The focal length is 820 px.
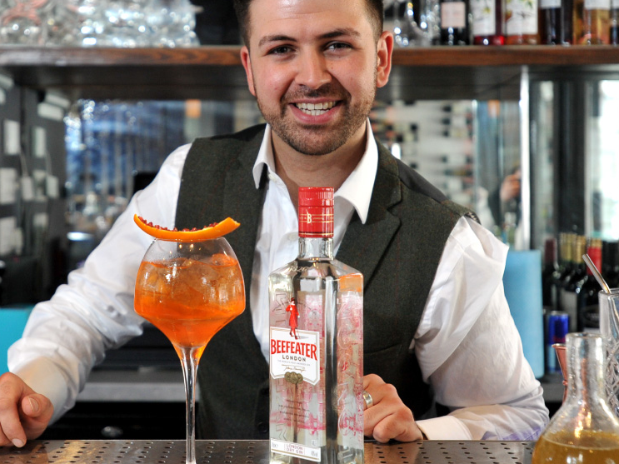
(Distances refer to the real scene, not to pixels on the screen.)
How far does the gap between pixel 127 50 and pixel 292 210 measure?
83 cm

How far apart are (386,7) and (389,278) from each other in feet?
3.84

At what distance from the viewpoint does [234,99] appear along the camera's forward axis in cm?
253

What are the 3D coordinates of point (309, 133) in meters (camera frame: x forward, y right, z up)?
(1.34, 0.00, 0.16)

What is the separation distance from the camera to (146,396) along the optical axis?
6.55ft

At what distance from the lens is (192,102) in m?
2.53

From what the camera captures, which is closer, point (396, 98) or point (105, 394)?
point (105, 394)

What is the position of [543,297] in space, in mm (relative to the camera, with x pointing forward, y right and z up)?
(2372, 662, -187)

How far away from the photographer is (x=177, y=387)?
2.00 metres

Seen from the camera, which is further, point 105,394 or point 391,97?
point 391,97

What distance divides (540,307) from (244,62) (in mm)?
958

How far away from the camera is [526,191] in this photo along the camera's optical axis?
7.75ft

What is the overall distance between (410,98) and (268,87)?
4.17ft

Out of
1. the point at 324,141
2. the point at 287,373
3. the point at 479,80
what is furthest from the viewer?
the point at 479,80

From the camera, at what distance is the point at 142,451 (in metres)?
0.84

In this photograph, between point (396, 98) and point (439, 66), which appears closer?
point (439, 66)

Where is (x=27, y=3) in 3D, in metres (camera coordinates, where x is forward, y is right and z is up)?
(2.10, -0.73, 0.59)

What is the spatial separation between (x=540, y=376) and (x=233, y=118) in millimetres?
1165

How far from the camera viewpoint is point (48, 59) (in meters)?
2.04

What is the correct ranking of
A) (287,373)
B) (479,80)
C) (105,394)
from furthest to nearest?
(479,80) > (105,394) > (287,373)

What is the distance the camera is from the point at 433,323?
53.7 inches

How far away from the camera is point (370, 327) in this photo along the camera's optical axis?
1351 mm

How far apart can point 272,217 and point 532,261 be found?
2.54 feet
